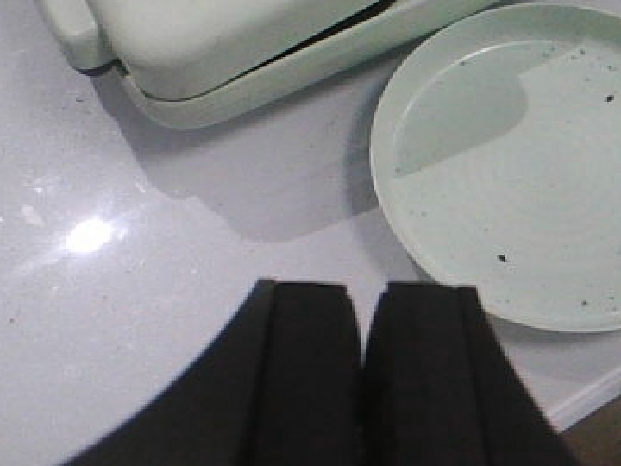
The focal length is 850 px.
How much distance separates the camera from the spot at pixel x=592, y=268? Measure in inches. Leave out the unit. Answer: 15.8
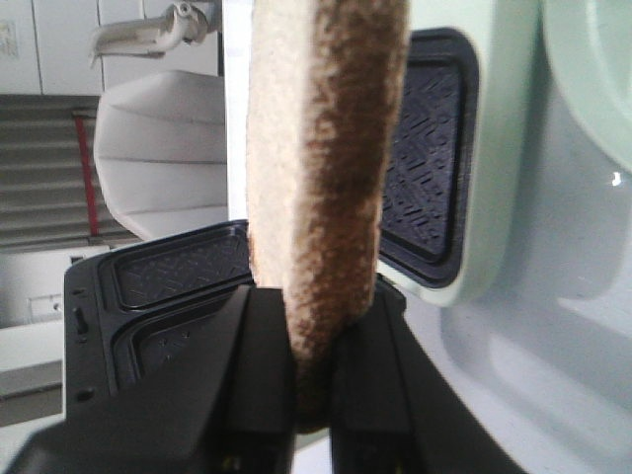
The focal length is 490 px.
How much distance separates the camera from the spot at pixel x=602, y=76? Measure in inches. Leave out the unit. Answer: 9.0
